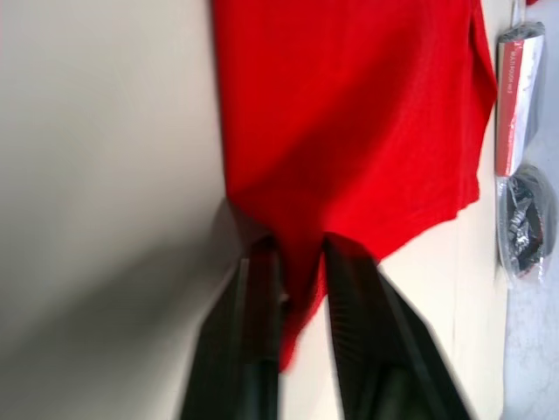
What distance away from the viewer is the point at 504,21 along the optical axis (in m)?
0.38

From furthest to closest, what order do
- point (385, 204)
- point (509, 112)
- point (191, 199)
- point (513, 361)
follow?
point (513, 361), point (509, 112), point (385, 204), point (191, 199)

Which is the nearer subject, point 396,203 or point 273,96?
point 273,96

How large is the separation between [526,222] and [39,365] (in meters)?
0.53

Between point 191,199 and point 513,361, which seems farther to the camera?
point 513,361

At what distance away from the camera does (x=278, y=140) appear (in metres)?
0.10

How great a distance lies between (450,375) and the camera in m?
0.06

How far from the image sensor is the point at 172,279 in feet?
0.26

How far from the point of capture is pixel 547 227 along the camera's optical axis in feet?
1.45

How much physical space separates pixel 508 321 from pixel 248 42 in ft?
2.12

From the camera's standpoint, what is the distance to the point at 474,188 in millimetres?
304

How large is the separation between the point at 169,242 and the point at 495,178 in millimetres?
454

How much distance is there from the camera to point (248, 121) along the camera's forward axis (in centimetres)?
9.0

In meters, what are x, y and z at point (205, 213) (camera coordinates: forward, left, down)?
(0.085, 0.018, 0.001)

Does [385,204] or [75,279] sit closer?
[75,279]

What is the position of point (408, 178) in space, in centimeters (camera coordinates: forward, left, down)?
(17.6, -6.5, -1.5)

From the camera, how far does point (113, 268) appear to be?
6.9 cm

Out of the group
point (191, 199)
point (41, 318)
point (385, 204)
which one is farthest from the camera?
point (385, 204)

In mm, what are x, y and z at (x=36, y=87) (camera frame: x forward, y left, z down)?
(58, 42, -21)

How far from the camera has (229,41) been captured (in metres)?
0.08
